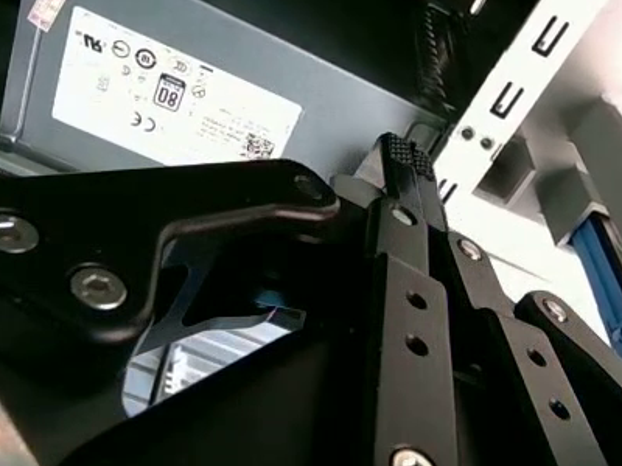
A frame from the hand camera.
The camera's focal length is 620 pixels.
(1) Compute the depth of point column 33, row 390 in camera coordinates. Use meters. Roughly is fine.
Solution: 0.07 m
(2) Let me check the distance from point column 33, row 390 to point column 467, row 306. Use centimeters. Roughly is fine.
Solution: 7 cm
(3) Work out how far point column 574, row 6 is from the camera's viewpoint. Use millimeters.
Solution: 162 mm
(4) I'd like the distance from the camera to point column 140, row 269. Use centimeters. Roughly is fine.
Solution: 8 cm
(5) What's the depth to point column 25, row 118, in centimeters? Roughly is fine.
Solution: 22 cm
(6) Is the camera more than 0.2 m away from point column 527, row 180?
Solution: Yes
